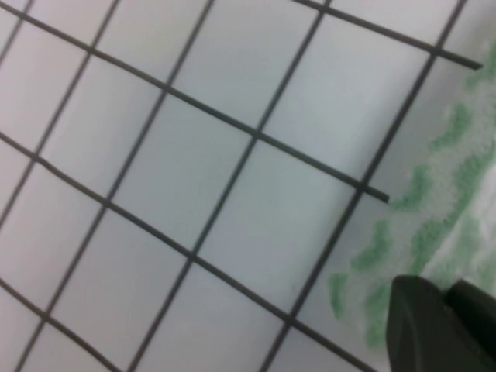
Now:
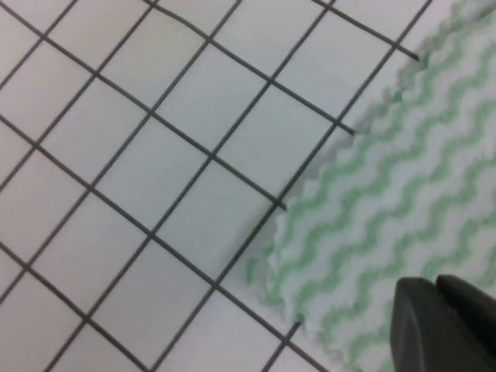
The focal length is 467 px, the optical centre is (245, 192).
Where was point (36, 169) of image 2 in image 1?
[38, 187]
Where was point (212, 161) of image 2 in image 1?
[259, 142]
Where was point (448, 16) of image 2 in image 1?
out of view
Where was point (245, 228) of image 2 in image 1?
[320, 232]
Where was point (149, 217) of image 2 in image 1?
[186, 232]
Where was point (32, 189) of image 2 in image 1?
[38, 214]
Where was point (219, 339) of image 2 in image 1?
out of view
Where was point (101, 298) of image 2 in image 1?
[141, 350]
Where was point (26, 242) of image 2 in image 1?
[41, 283]
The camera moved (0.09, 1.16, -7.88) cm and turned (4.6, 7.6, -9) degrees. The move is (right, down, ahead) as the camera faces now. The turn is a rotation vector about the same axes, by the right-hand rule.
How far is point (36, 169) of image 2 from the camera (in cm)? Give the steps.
Match in image 1: (38, 187)
Lens distortion: small
Without the rotation = (38, 187) rotated by (-4.6, -7.6, 9) degrees = (-40, 186)
Shift in x = -40 − 36 = -76 px
Pixels from centre = -40 − 245 = -285 px
Depth = (focal length × move right − pixels from centre × move ahead) / shift = (467 × 0.09 − (-285) × (-7.88)) / (-76) = (42.03 − 2245.8) / (-76) = -2203.77 / (-76) = 29.0 cm
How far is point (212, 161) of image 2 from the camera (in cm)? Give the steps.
Match in image 1: (259, 142)
Lens distortion: small
Without the rotation = (259, 142) rotated by (-4.6, -7.6, 9) degrees = (202, 177)
Shift in y = 177 − 161 = 16 px
Pixels from centre = 177 − 192 = -15 px
Depth = (focal length × move down − pixels from centre × move ahead) / shift = (467 × 1.16 − (-15) × (-7.88)) / 16 = (541.72 − 118.2) / 16 = 423.52 / 16 = 26.5 cm
